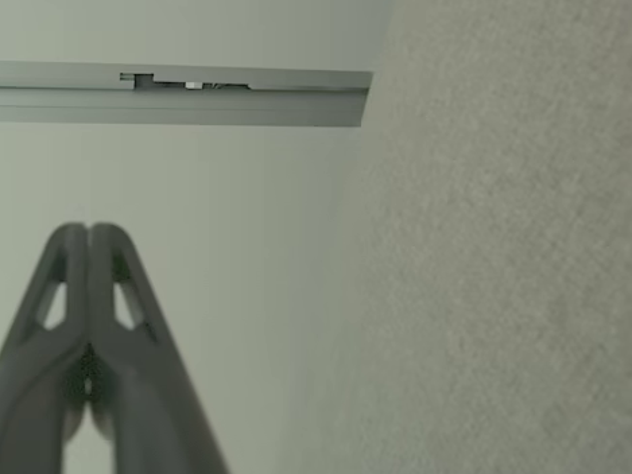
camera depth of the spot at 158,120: 69.5 cm.
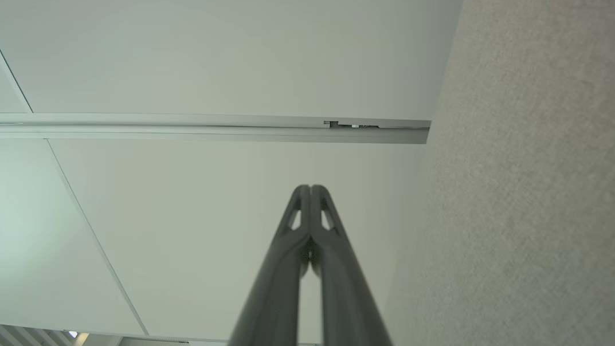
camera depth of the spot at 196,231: 90.1 cm.
